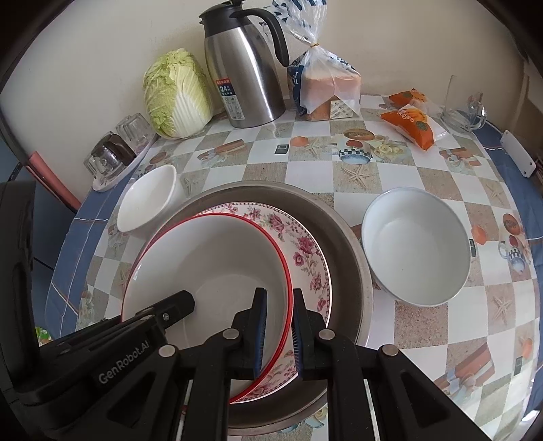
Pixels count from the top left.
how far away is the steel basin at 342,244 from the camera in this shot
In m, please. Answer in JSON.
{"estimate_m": 0.159}
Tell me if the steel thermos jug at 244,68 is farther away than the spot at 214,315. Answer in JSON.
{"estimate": true}
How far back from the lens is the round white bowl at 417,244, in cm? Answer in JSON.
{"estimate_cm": 17.8}
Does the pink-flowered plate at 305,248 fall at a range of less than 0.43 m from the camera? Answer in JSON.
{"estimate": true}
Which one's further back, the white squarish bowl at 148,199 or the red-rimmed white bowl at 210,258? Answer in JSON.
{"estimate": "white squarish bowl"}
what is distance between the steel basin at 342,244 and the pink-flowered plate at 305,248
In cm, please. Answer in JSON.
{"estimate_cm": 3.1}
